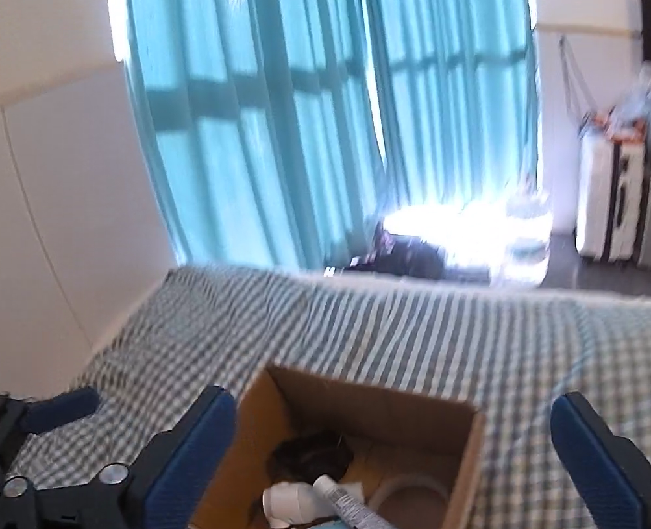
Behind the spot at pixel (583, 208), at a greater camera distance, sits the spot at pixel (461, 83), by 38 cm.
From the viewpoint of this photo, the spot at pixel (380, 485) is 35 cm away.
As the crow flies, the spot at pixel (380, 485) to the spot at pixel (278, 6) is 153 cm.
